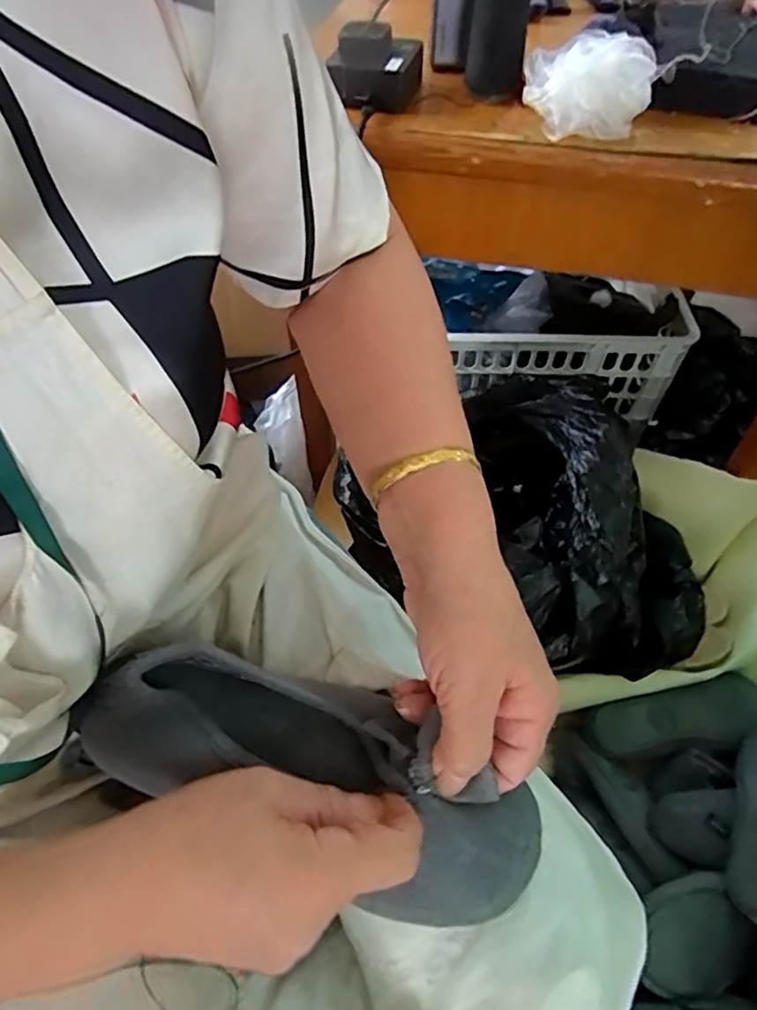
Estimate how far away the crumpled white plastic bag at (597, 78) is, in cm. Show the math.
Edges: (523, 75), (656, 75)
Actual size parallel to the image plane ≈ 10.5 cm
Size in pixels = 656 - 523 = 133 px
Focal length ≈ 600 px
Depth = focal length × actual size / size in pixels = 600 × 10.5 / 133 = 47.4 cm
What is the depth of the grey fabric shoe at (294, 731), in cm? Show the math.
Edges: (113, 665), (530, 883)
Actual size parallel to the image plane ≈ 23.2 cm
Size in pixels = √((530 - 113)² + (883 - 665)²) = 471 px
Depth = focal length × actual size / size in pixels = 600 × 23.2 / 471 = 29.6 cm
